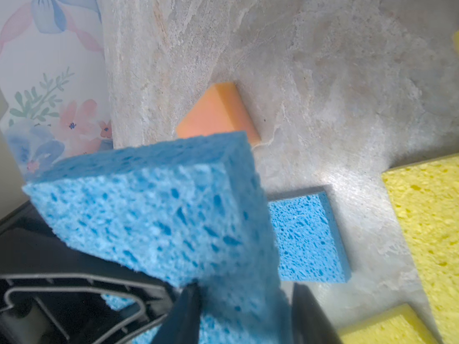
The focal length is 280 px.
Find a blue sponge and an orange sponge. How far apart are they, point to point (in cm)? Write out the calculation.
Blue sponge: at (307, 232), depth ≈ 26.0 cm
Orange sponge: at (218, 114), depth ≈ 29.2 cm
Gap across the image ≈ 13.6 cm
Depth gap = 29.2 - 26.0 = 3.2 cm
Straight-line distance = √(gap across the image² + depth gap²) = √(13.6² + 3.2²) = 14.0 cm
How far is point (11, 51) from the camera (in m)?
0.472
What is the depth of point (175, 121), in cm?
40.6
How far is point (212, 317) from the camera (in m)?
0.093
